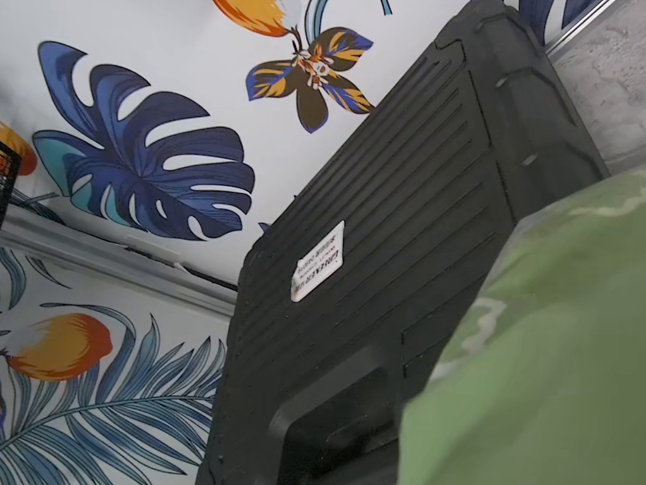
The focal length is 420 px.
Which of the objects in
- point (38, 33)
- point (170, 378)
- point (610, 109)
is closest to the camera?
point (610, 109)

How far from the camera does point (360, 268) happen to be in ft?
0.913

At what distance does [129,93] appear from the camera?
0.460m

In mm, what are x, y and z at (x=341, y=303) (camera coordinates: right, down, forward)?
(14, 38, 282)

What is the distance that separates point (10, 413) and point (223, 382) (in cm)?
21.8

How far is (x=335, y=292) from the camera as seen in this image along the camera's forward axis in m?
0.294

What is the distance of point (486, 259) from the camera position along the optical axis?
7.08 inches

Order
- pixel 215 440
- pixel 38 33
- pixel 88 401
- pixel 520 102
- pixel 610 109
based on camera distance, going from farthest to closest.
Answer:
1. pixel 88 401
2. pixel 38 33
3. pixel 215 440
4. pixel 610 109
5. pixel 520 102

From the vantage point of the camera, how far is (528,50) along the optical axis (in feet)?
0.779

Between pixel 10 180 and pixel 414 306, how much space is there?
467 millimetres

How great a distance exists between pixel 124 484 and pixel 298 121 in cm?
39.3

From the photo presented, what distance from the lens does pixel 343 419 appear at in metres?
0.278

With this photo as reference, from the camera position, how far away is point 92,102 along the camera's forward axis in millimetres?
472

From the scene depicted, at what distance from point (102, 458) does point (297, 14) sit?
0.450 m

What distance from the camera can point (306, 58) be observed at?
40.7cm

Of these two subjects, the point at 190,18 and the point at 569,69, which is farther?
the point at 190,18

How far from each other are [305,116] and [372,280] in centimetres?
24.0

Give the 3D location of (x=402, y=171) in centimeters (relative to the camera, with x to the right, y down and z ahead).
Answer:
(5.5, -4.4, 28.2)

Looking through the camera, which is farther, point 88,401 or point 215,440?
point 88,401

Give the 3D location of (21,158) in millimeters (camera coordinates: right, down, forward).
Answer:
(-293, -76, 527)

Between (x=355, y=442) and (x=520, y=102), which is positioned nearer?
(x=520, y=102)

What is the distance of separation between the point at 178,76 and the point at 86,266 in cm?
25.5

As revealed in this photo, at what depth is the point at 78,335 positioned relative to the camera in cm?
53.5
